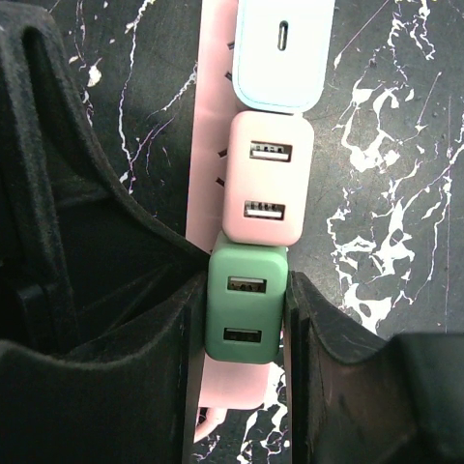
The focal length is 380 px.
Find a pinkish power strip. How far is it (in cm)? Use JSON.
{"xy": [271, 145], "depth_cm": 11.5}
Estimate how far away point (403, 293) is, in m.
0.207
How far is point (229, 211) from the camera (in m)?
0.116
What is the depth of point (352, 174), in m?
0.190
